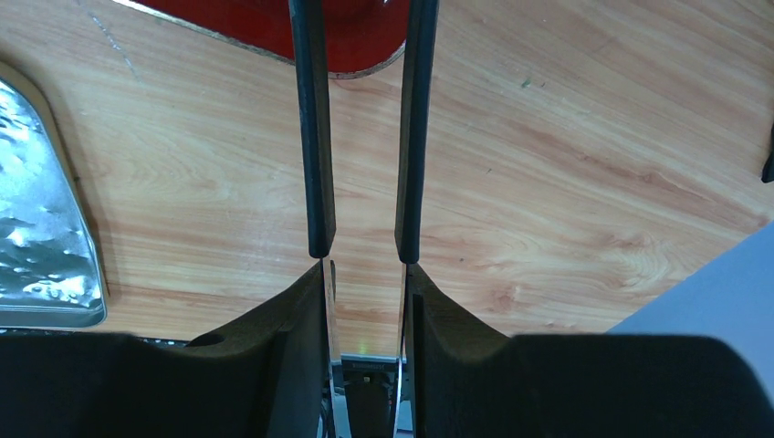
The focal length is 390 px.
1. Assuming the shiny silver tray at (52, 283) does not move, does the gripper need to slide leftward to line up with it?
yes
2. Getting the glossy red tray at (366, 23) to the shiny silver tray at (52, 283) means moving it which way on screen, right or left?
left
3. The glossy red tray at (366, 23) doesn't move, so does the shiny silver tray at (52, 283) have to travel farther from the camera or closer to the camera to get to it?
closer
